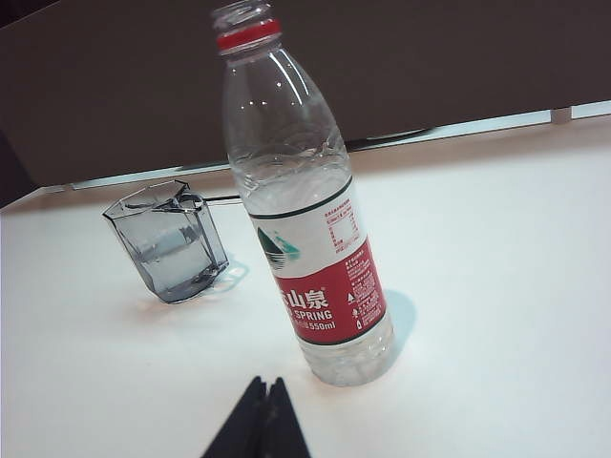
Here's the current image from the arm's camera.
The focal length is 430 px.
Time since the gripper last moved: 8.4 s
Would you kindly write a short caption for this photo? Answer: Tabletop still life with drinkware
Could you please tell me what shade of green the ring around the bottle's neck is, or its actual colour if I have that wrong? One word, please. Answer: Red
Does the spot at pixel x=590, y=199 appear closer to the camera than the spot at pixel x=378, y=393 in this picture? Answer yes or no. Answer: No
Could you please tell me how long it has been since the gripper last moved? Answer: It has been 8.4 seconds since the gripper last moved.
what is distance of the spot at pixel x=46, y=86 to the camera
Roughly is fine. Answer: 859 millimeters
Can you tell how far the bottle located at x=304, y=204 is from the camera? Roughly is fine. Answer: 225 millimeters
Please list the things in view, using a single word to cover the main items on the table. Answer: Containers
